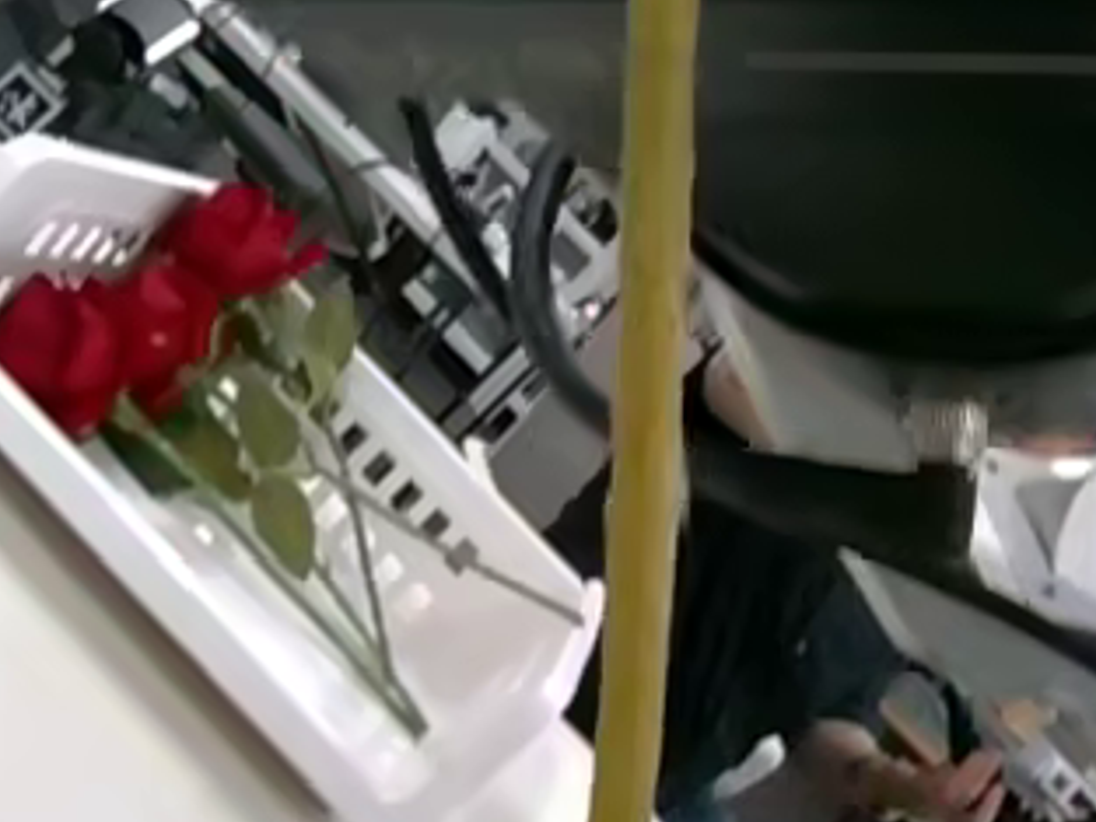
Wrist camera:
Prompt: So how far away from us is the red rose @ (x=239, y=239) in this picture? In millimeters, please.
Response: 787

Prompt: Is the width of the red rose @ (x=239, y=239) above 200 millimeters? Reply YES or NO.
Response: NO

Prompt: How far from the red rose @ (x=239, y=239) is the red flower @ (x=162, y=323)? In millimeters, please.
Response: 97

